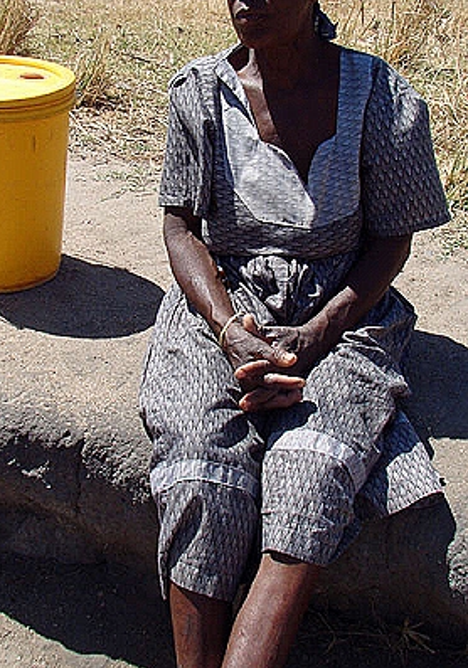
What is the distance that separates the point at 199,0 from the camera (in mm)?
7597

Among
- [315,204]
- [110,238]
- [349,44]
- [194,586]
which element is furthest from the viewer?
[349,44]

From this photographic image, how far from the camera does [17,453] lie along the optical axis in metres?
2.74

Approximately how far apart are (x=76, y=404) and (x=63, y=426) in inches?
3.1

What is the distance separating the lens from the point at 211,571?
2208mm

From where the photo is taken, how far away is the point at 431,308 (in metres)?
3.45

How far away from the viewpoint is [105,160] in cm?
474

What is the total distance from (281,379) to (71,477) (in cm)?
66

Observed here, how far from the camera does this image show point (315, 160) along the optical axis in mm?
2598

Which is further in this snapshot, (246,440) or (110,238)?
(110,238)

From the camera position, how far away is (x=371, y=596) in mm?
2633

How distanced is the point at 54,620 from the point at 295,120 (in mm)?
1365

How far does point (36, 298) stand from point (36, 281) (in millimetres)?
92

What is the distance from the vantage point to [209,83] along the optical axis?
266cm

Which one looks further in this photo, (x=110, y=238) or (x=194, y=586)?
(x=110, y=238)

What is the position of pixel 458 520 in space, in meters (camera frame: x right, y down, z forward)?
(0.49, 0.41, 2.46)

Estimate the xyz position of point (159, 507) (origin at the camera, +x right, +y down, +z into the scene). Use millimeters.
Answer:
(-157, 364, 2342)

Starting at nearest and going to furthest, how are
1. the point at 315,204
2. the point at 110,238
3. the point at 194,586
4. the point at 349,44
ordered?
the point at 194,586 → the point at 315,204 → the point at 110,238 → the point at 349,44

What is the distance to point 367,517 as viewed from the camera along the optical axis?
241cm

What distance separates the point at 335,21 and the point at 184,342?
408 centimetres

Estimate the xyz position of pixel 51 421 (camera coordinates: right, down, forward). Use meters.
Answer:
(-0.45, 0.21, 2.72)

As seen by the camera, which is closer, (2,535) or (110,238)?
(2,535)

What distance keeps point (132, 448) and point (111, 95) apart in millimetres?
3201
